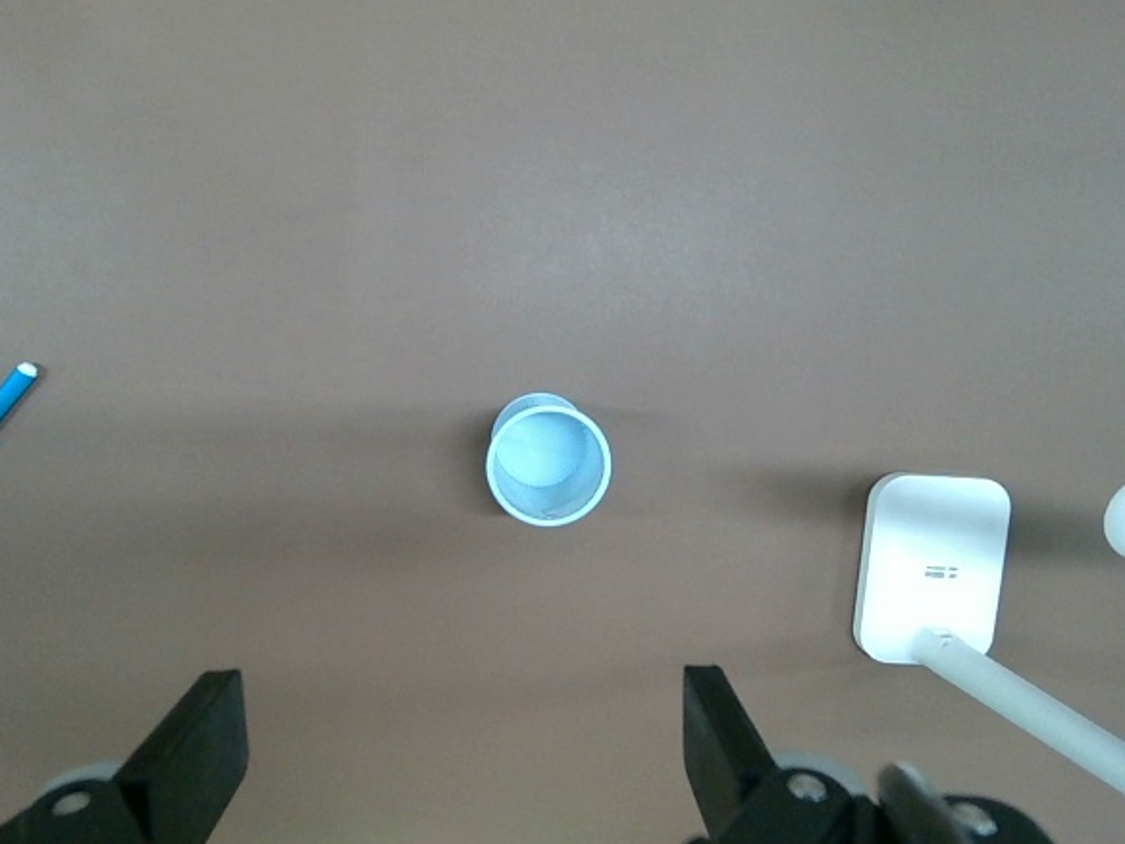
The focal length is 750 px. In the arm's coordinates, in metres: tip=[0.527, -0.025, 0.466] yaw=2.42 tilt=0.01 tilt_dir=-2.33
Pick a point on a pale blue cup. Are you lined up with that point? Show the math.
Pale blue cup: pixel (492, 465)
Going straight down, the gripper lands at: (494, 425)
Error right in the image: about -0.001 m
Error up in the image: about -0.022 m
Image right, in the arm's axes = (cos(yaw), sin(yaw)) = (cos(2.42), sin(2.42)) = (-0.751, 0.661)
Image up, in the arm's axes = (-sin(yaw), cos(yaw)) = (-0.661, -0.751)
Move = error right * image right + error up * image up = -0.001 * (-0.751, 0.661) + (-0.022) * (-0.661, -0.751) = (0.015, 0.016) m
New position = tip + move = (0.527, -0.025) + (0.015, 0.016) = (0.542, -0.009) m
Length of the move = sqrt(0.015^2 + 0.016^2) = 0.022 m
Lined up (within 0.02 m)? 0.022 >= 0.02, so no
